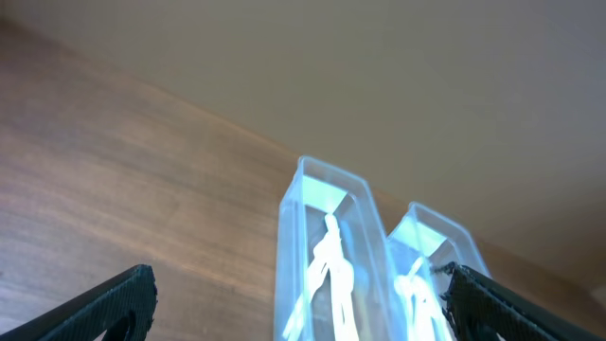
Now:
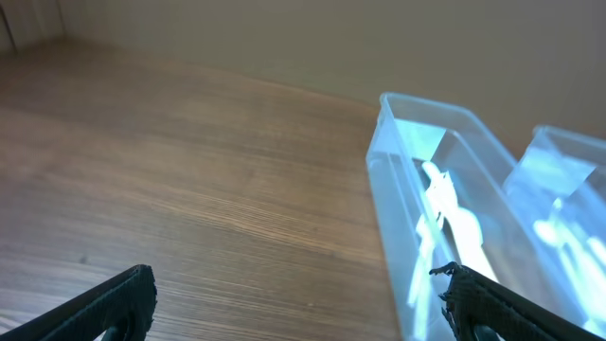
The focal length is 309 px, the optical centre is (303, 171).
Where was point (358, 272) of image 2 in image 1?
[250, 306]
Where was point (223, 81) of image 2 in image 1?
[167, 106]
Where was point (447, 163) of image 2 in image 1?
[344, 217]
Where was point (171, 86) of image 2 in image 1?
[113, 102]
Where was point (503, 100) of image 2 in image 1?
[400, 170]
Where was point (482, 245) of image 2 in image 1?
[351, 292]
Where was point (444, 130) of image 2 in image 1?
[346, 192]
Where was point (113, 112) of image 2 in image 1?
[47, 121]
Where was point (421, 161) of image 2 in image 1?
[325, 213]
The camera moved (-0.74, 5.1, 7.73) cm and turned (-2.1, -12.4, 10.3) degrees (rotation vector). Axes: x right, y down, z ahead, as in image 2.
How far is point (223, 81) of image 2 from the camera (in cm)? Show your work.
Same point in image 1: (167, 106)
Lens distortion: small
Corrected for the turn = (167, 106) rotated by (2.1, 12.4, -10.3) degrees = (230, 117)
Disparity in y = 117 − 81 = 36 px
Pixels from centre = 117 − 171 = -54 px
Depth = (focal length × move down − pixels from centre × move ahead) ÷ disparity = (309 × 5.1 − (-54) × 7.73) ÷ 36 = (1575.9 − (-417.42)) ÷ 36 = 1993.32 ÷ 36 = 55.4 cm
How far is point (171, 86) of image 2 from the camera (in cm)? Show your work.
Same point in image 1: (113, 102)
Lens distortion: small
Corrected for the turn = (113, 102) rotated by (2.1, 12.4, -10.3) degrees = (185, 124)
Disparity in y = 124 − 86 = 38 px
Pixels from centre = 124 − 171 = -47 px
Depth = (focal length × move down − pixels from centre × move ahead) ÷ disparity = (309 × 5.1 − (-47) × 7.73) ÷ 38 = (1575.9 − (-363.31)) ÷ 38 = 1939.21 ÷ 38 = 51.0 cm
